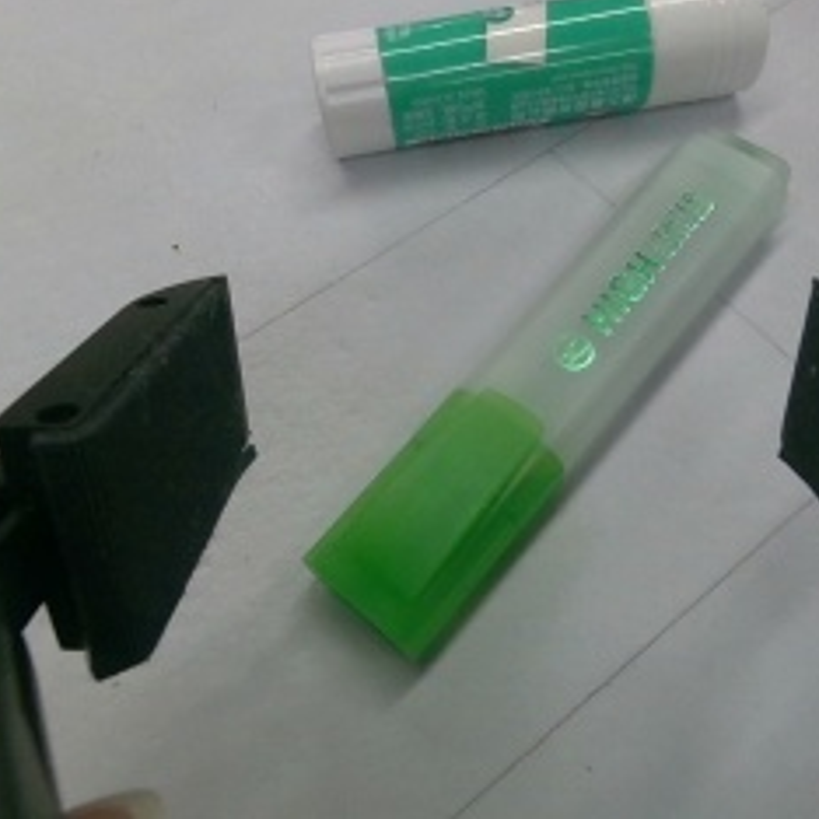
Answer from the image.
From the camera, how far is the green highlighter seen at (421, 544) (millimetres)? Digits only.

118

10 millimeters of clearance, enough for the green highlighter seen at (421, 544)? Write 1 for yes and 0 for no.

0

